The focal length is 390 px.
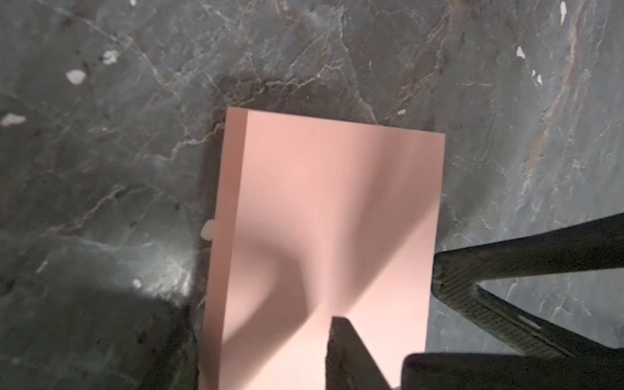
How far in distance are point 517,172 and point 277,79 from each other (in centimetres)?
14.4

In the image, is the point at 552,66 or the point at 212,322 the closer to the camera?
the point at 212,322

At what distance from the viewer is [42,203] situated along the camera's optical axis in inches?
2.67

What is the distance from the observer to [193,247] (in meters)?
0.091

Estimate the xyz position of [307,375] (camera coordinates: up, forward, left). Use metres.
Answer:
(-0.040, 0.104, 0.002)

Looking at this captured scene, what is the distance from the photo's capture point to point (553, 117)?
21.3 cm

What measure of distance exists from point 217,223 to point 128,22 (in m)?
0.046

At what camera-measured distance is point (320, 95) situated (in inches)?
4.21

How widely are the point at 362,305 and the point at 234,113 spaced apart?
0.200 feet

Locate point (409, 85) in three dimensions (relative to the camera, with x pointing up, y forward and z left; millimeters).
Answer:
(35, 132, -32)

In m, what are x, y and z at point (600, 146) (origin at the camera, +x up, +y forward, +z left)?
(0.031, 0.267, -0.176)

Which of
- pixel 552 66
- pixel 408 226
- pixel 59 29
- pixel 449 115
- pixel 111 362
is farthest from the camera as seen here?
pixel 552 66

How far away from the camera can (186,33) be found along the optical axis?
78 millimetres

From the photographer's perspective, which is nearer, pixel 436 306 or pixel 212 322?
pixel 212 322

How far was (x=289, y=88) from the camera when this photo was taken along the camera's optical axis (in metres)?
0.100

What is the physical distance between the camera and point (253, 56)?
0.090 metres

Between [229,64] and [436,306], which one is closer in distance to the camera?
[229,64]

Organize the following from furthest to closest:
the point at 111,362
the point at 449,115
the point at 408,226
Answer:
the point at 449,115 > the point at 408,226 > the point at 111,362

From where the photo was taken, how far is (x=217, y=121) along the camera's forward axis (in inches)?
3.46

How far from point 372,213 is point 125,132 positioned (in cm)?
6.6

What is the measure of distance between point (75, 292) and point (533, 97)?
0.201 meters

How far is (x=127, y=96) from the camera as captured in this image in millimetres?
73

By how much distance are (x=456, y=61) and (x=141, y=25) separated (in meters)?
0.117
